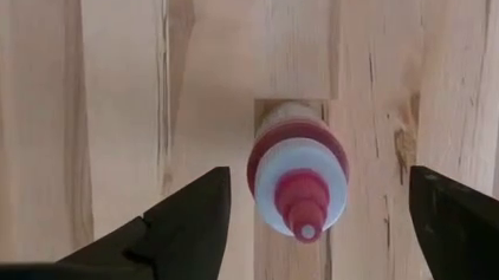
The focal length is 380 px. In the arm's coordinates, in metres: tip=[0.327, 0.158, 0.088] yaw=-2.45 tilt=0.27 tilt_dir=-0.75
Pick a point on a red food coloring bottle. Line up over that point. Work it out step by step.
Red food coloring bottle: at (299, 176)
Spot straight below the gripper: (325, 181)
Offset right in the picture ≈ -0.007 m
Offset up in the picture ≈ 0.003 m
Picture right, in the arm's axes = (cos(yaw), sin(yaw)) = (cos(-2.45), sin(-2.45)) = (-0.770, -0.638)
Picture up, in the arm's axes = (-sin(yaw), cos(yaw)) = (0.638, -0.770)
Move = offset right × picture right + offset up × picture up = -0.007 × (-0.770, -0.638) + 0.003 × (0.638, -0.770) = (0.007, 0.002) m
Target = tip + move = (0.327, 0.158) + (0.007, 0.002) = (0.334, 0.160) m
Distance to move = √(0.007² + 0.002²) = 0.007 m
Lined up already (within 0.02 m)? 0.007 < 0.02, so yes
